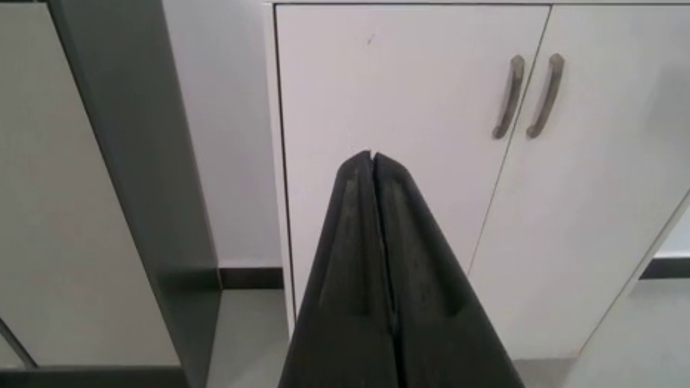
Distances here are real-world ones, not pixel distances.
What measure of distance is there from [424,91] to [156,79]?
0.38 m

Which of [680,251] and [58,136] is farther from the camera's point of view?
[680,251]

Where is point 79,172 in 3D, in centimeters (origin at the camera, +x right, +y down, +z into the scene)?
(-29.3, -2.4, 52.0)

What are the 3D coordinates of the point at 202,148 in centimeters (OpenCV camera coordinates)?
(-24.8, -7.8, 83.0)

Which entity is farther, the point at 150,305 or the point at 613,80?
the point at 150,305

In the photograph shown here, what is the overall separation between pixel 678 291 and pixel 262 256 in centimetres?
90.5

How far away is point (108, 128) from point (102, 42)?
3.49 inches

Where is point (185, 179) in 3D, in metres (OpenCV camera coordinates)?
(-0.265, -0.023, 0.793)

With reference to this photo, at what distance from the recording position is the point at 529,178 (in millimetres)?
554

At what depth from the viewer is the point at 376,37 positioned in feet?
1.43

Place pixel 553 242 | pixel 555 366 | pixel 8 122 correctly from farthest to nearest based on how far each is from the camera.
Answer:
pixel 555 366, pixel 553 242, pixel 8 122

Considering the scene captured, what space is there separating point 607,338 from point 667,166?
1.830 ft

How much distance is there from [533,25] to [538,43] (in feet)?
0.06

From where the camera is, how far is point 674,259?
1070mm

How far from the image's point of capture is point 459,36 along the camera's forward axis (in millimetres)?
440

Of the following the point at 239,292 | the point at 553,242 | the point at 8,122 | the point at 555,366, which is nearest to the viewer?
the point at 8,122

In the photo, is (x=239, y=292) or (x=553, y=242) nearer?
(x=553, y=242)

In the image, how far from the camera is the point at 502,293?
2.279 ft

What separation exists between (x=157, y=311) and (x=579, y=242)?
588 millimetres

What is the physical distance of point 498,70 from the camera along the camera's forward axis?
0.47 meters

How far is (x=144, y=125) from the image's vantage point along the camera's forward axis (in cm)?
60.7

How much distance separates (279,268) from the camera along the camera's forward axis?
1.02m

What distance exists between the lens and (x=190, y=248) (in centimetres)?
81.4
